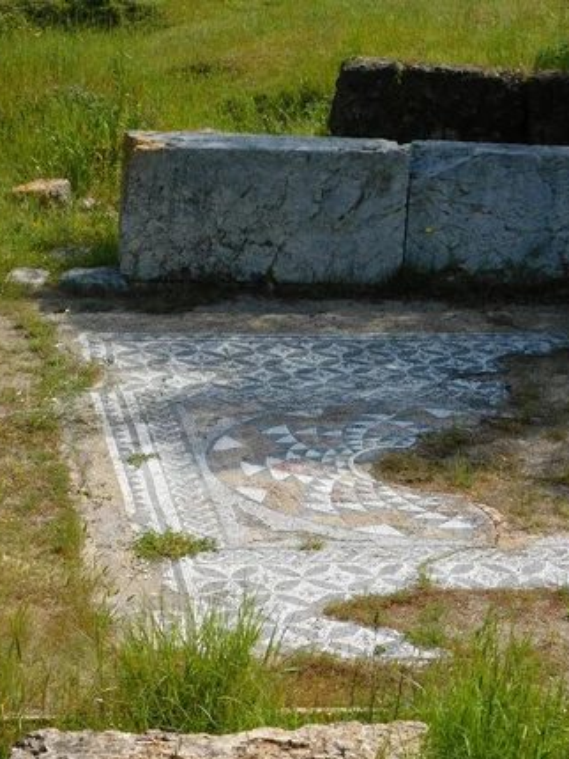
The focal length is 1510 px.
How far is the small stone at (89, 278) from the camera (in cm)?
793.8
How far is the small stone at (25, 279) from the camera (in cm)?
803.1
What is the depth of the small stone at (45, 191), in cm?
918.0
